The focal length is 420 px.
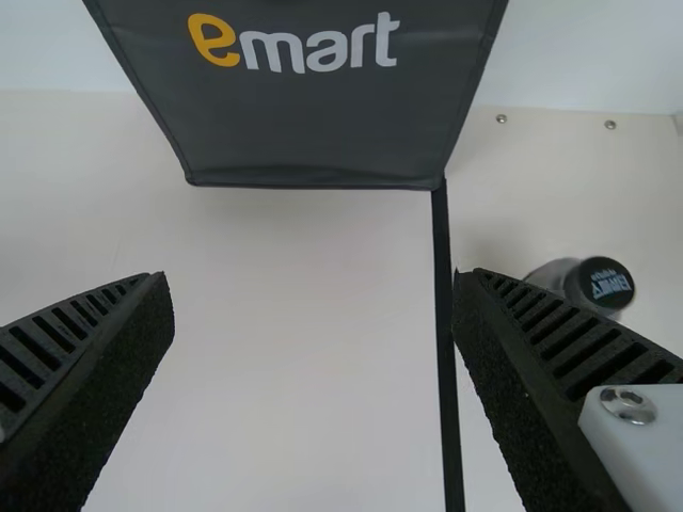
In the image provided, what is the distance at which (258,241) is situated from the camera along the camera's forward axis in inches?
18.22

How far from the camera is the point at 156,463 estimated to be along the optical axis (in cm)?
37.6

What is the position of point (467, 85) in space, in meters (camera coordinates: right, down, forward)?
(0.104, -0.140, 0.344)

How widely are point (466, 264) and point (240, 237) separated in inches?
9.84

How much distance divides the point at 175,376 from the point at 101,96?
0.38 metres

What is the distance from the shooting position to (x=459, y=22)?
289 millimetres

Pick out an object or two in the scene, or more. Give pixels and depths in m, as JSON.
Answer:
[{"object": "black cap", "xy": [600, 287], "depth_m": 0.274}]

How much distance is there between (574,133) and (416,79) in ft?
1.00

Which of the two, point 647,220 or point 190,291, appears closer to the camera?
point 190,291

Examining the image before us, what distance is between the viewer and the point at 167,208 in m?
0.48

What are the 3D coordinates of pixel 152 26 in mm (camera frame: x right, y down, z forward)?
(-135, -163, 294)

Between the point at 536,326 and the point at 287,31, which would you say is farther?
the point at 287,31

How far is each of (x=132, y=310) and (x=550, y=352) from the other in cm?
9.0

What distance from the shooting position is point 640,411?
61mm

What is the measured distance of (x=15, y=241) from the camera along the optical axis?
0.46 meters

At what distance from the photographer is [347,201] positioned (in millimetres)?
485

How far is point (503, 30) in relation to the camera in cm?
44.1

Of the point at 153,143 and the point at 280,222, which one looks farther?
the point at 153,143
